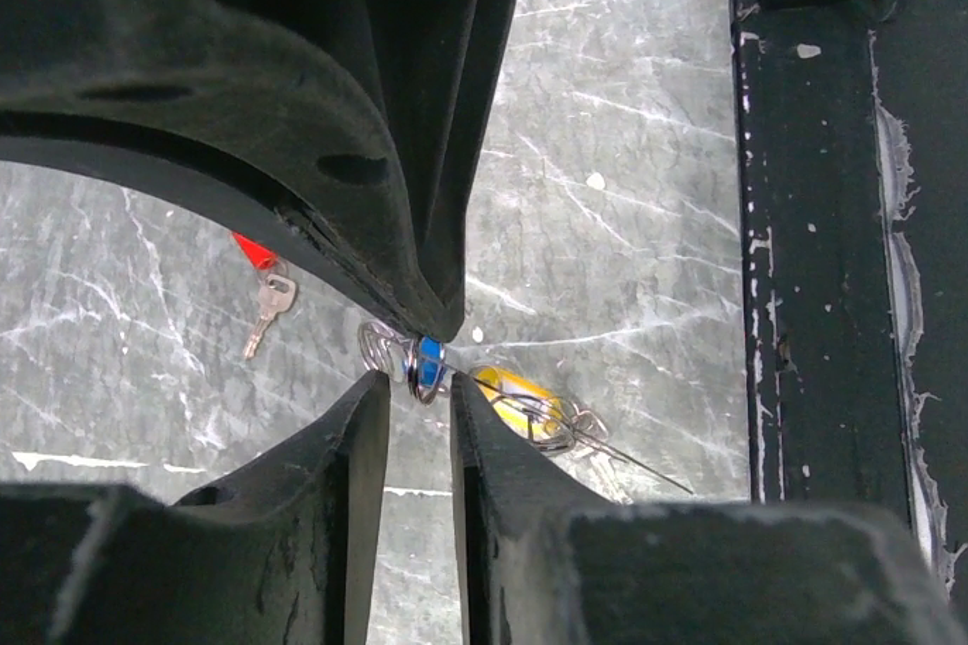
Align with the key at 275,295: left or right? Left.
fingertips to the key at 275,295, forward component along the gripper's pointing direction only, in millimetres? Roughly 156 mm.
